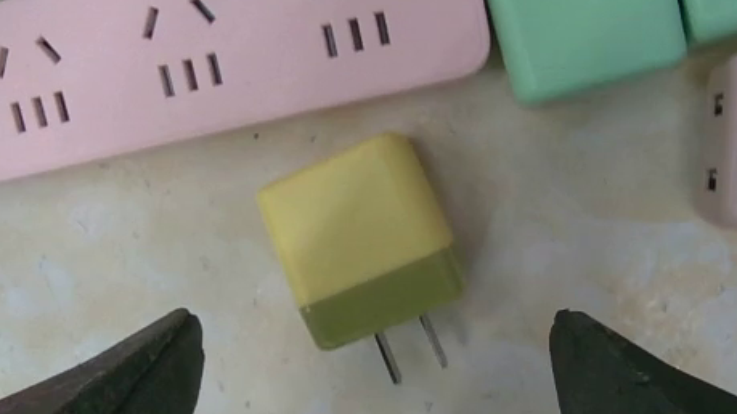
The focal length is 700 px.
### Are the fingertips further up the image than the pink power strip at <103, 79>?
no

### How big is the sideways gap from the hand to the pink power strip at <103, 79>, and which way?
69 mm to the left

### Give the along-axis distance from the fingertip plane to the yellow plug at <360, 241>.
about 25 mm

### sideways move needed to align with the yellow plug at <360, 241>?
5 mm to the left

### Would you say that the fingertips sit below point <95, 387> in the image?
no

